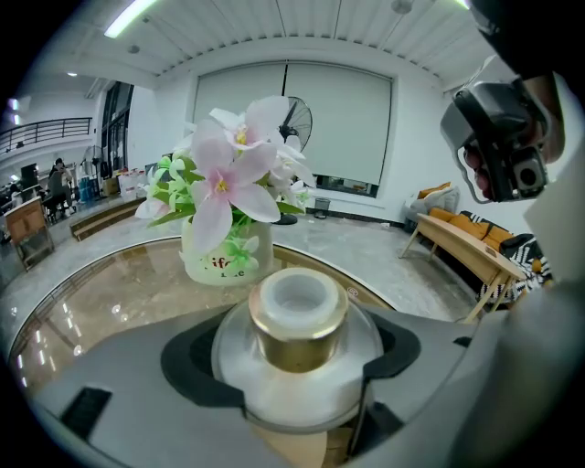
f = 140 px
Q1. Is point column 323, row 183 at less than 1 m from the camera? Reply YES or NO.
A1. NO

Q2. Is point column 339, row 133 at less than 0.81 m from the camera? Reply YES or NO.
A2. NO

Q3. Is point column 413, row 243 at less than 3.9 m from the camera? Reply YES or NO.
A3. YES

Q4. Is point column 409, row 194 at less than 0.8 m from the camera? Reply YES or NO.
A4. NO

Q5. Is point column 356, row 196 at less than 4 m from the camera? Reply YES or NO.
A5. YES

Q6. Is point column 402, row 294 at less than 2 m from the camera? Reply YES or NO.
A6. YES

